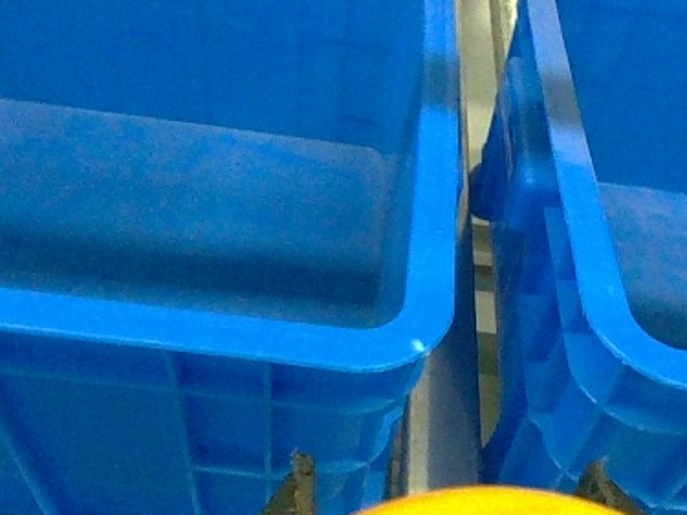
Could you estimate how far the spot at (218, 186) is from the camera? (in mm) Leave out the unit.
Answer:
504
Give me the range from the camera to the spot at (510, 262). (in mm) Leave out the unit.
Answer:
372
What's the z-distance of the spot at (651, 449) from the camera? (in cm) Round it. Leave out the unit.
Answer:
24
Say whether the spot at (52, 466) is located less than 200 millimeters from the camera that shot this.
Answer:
no
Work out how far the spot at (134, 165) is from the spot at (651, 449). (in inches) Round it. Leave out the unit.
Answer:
15
